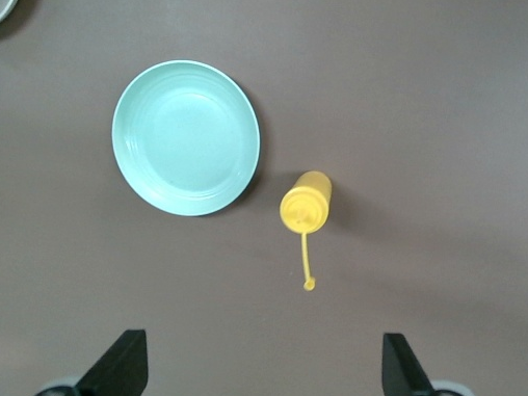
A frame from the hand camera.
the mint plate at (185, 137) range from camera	0.54 m
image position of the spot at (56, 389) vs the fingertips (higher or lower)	lower
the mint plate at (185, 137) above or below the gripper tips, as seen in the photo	above
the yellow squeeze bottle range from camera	0.39 m
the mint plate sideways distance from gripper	0.13 m to the left
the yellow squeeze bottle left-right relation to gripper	right
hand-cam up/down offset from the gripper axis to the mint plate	0.09 m up
